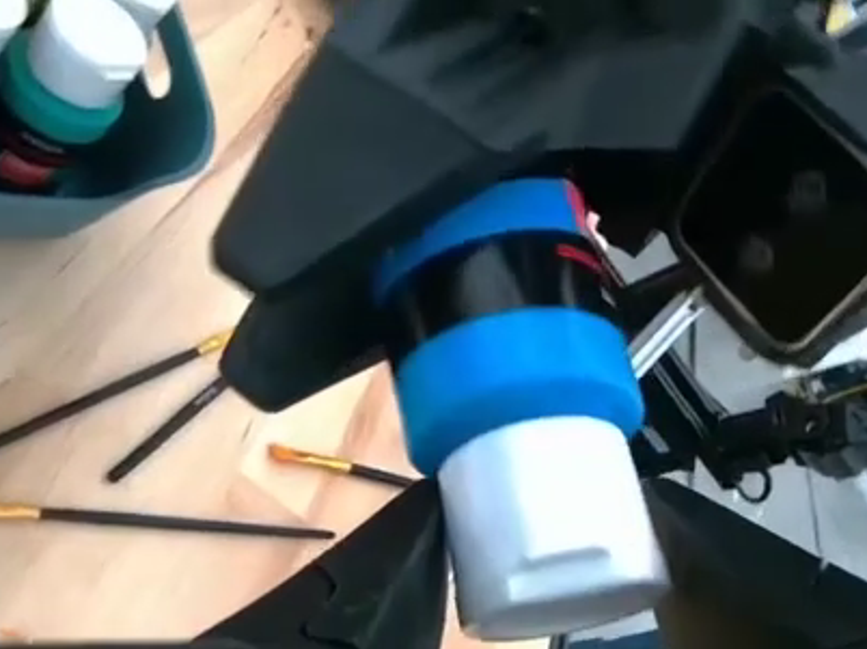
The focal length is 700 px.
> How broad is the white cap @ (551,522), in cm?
2.6 cm
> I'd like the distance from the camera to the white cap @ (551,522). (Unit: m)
0.087 m
